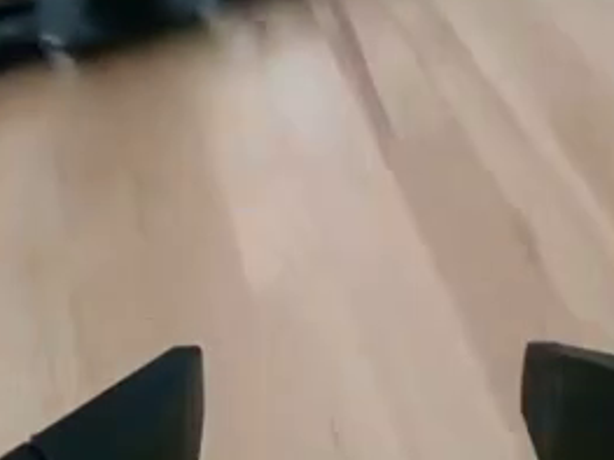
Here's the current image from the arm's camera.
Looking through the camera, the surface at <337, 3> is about 53.2 cm away.
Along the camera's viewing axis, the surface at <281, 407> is 35.3 cm out.
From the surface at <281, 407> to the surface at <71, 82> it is 29.1 cm.
